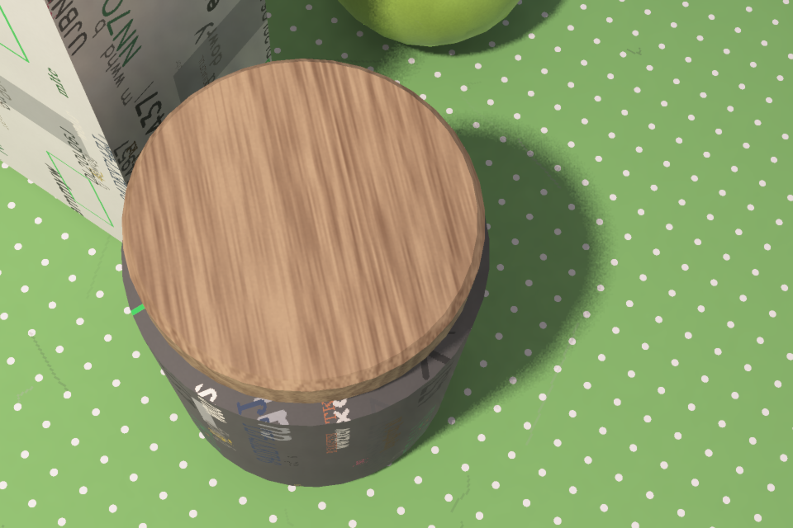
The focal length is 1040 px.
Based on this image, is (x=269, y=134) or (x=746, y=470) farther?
(x=746, y=470)

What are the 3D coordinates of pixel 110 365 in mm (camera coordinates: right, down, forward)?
(-92, 33, 335)

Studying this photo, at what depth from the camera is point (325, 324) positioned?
0.223 meters

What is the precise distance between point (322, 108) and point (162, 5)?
0.046 meters

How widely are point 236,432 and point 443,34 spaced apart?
0.159 meters

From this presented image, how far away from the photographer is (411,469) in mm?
328

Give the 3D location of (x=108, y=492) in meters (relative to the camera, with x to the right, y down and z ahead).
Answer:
(-0.089, 0.070, 0.321)

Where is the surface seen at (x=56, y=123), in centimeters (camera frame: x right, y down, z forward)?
(-8.9, -3.7, 27.4)

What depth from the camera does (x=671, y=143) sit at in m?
0.375

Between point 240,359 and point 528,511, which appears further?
point 528,511

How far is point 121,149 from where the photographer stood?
26.9cm

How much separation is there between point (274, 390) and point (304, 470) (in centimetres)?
7.8

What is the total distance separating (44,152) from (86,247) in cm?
4.8

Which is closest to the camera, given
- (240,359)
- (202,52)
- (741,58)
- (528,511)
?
(240,359)

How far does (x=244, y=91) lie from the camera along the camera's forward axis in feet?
0.794

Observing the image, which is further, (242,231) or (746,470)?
(746,470)

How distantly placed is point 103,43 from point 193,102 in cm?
2.3

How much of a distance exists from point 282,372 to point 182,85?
9.9cm

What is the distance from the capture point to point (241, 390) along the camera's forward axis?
0.747 feet

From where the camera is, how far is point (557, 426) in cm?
33.6

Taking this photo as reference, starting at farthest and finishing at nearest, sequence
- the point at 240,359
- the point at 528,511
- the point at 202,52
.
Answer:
1. the point at 528,511
2. the point at 202,52
3. the point at 240,359

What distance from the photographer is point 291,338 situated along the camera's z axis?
222 millimetres

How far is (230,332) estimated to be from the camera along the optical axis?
0.726ft
